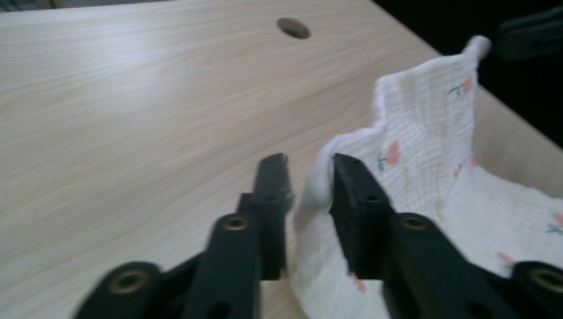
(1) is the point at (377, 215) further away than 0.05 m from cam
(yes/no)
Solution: yes
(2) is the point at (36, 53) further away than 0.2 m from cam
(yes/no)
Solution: yes
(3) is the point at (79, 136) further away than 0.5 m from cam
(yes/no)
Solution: no
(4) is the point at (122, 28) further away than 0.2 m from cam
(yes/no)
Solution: yes
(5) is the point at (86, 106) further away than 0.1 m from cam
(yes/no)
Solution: yes
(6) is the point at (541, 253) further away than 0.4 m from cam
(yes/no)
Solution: no
